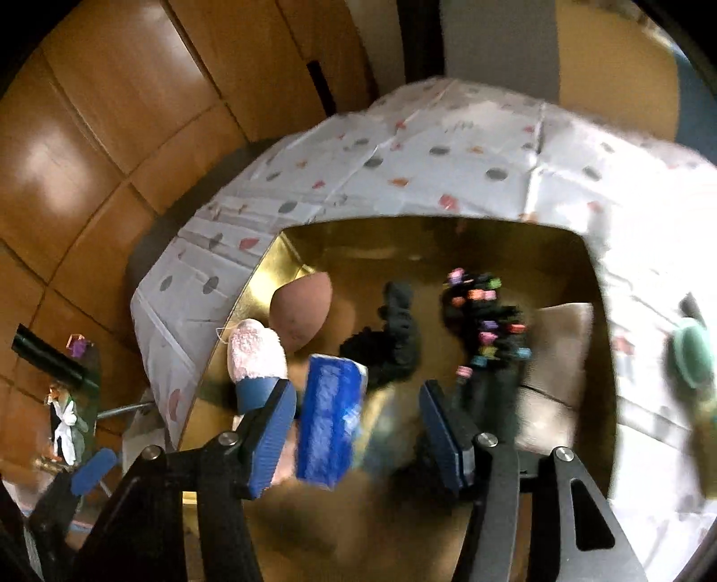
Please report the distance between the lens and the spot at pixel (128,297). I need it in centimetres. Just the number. 62.2
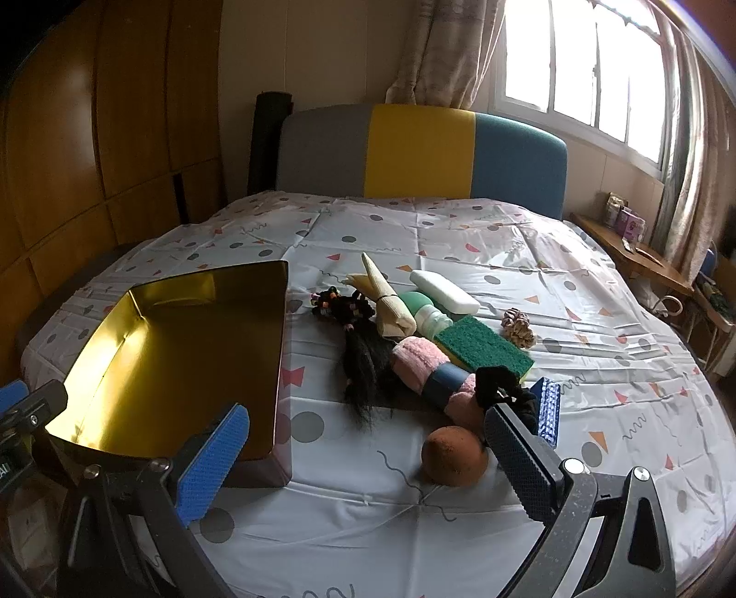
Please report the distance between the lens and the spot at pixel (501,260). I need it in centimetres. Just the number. 51.9
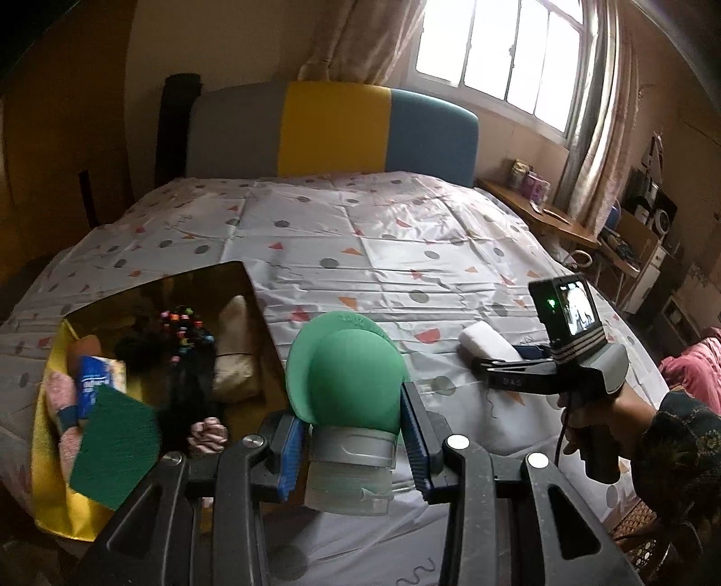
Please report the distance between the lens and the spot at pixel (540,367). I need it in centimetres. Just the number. 21.4
